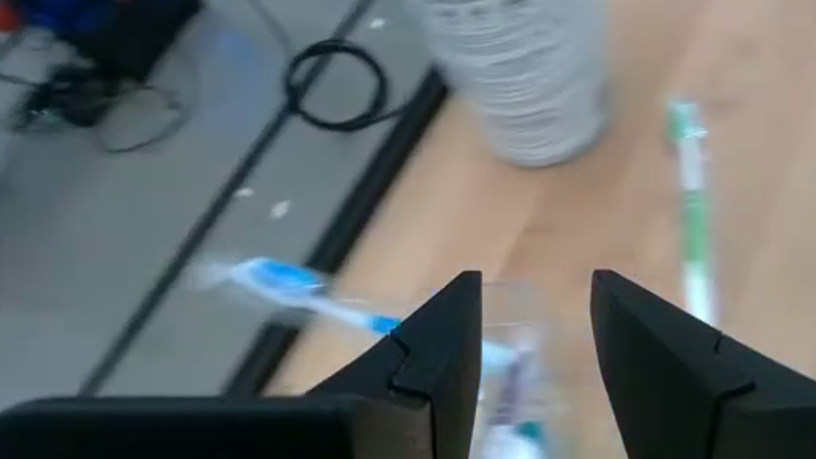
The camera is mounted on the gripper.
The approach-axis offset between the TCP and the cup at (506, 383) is 15.7 cm.
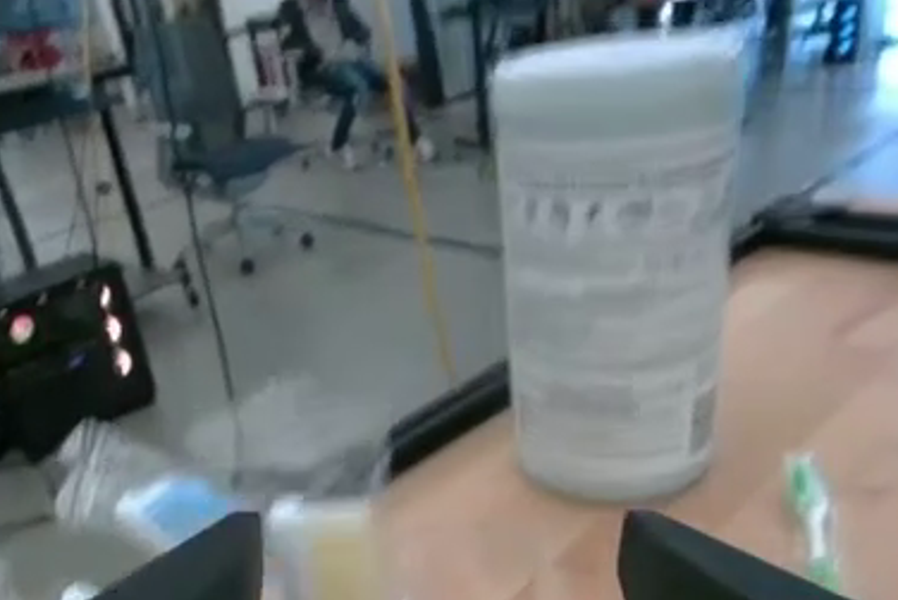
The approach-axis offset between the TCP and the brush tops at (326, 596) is 4.0 cm.
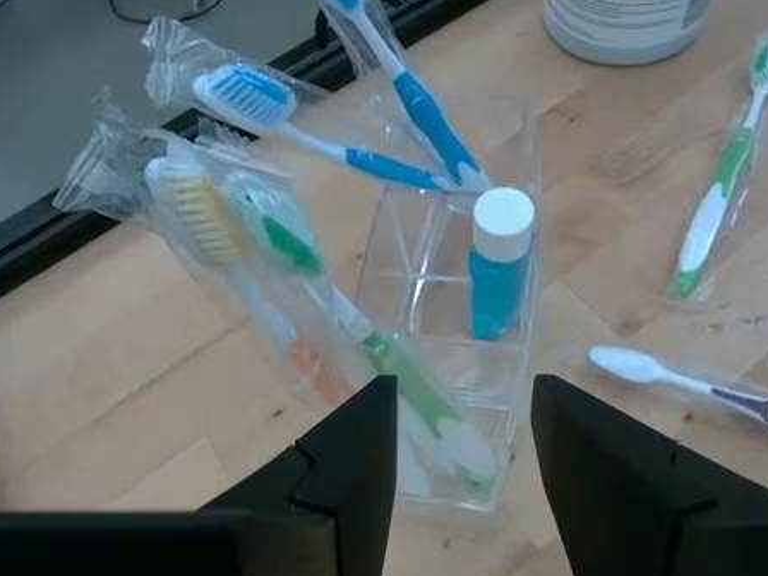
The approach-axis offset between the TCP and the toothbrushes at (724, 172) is 21.2 cm.
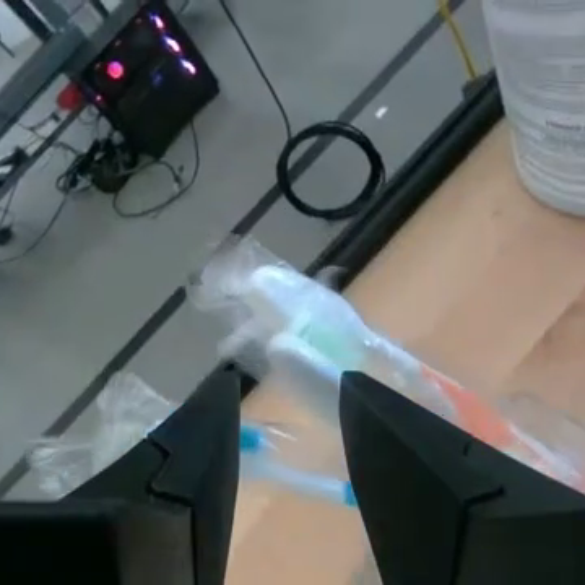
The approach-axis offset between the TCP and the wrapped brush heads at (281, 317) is 2.0 cm.
